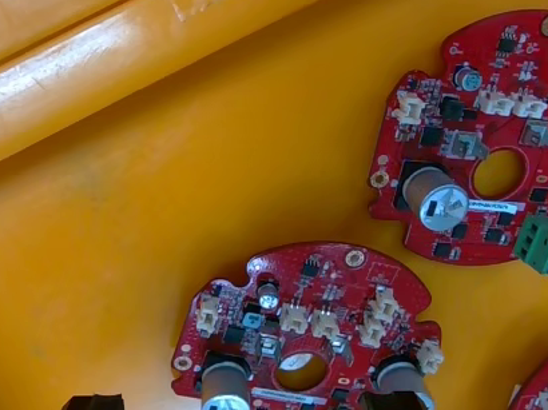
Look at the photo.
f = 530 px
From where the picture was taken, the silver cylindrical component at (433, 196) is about 16 cm away.
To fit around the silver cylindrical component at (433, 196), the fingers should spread 2 cm.
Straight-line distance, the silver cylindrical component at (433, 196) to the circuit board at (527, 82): 5 cm.
